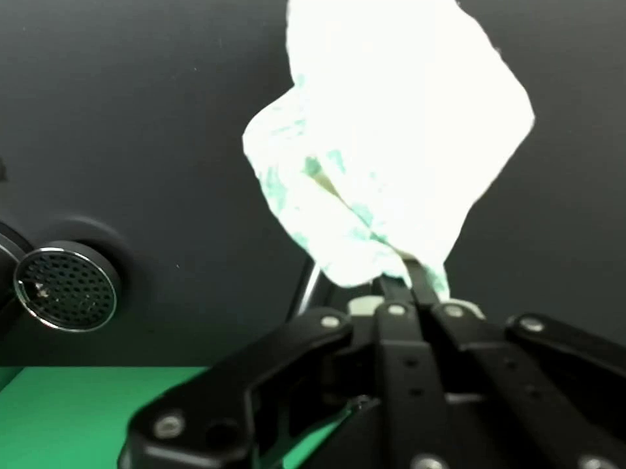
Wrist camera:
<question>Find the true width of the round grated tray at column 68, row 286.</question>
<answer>8.9cm</answer>
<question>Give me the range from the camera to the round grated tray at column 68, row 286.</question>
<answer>42.8cm</answer>
